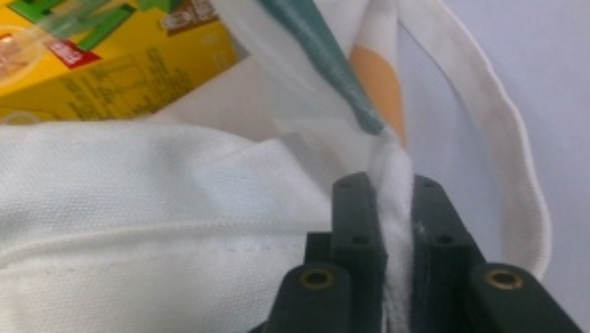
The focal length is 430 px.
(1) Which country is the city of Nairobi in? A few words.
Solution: Kenya
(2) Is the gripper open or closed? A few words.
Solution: Closed on white fabric
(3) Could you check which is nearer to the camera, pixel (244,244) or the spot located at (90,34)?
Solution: pixel (244,244)
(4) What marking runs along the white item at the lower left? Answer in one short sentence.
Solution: A stitched seam runs across it.
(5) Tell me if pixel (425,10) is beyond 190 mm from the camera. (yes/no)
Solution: yes
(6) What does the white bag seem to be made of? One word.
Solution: Fabric
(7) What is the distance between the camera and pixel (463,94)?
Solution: 215 mm
